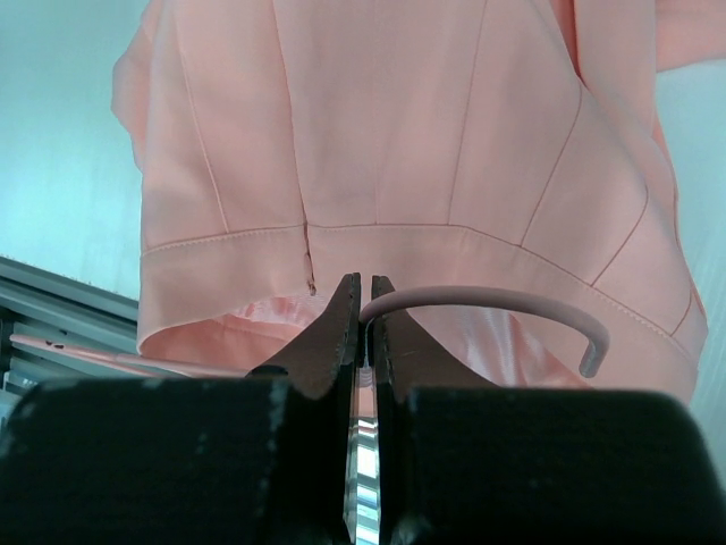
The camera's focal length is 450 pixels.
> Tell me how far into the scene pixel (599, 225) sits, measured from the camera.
192 millimeters
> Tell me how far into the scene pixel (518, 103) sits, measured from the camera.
195 millimeters
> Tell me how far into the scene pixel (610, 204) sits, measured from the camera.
191 millimeters
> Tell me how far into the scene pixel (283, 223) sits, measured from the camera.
234 millimeters
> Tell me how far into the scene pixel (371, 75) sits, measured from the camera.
201 millimeters
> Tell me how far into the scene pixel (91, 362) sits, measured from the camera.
338 millimeters
